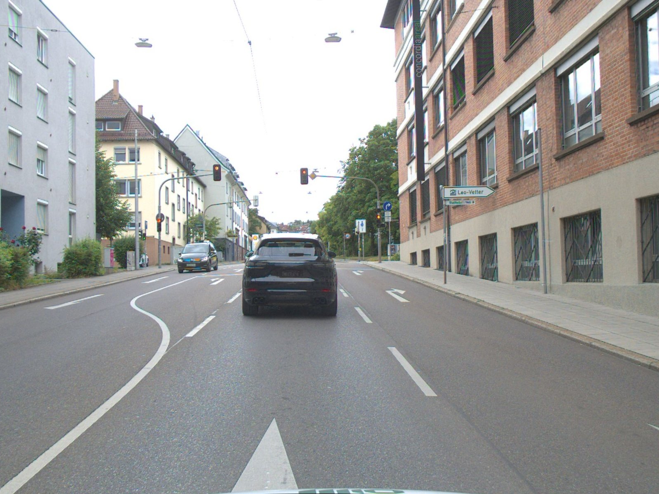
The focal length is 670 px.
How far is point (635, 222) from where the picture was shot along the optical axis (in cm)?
1331

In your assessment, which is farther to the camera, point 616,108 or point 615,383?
point 616,108

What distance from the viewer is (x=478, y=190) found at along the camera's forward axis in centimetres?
2271

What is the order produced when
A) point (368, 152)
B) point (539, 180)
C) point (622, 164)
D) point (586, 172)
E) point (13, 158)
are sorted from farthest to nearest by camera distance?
point (368, 152)
point (13, 158)
point (539, 180)
point (586, 172)
point (622, 164)

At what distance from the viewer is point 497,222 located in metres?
22.6

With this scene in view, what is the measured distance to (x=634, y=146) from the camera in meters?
13.4

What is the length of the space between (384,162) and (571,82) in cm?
4846

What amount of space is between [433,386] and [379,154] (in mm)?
60701

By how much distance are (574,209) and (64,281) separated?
2178 cm

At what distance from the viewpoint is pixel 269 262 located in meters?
12.9

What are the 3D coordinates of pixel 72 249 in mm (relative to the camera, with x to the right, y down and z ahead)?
(-12063, 93, 31017)

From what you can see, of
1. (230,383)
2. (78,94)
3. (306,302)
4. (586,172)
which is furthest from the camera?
(78,94)

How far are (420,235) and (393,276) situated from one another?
332 inches

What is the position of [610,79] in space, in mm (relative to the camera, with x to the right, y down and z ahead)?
(6025, -3433, 14362)

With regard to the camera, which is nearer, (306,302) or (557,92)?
(306,302)

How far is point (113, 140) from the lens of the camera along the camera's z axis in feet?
200

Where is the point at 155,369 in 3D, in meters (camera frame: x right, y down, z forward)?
(-2.10, 1.41, 7.98)

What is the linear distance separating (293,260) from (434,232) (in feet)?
70.0

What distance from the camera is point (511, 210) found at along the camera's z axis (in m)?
21.0

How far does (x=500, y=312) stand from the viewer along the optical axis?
48.6ft

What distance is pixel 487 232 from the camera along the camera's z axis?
2364 cm

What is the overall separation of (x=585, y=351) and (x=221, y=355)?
516cm
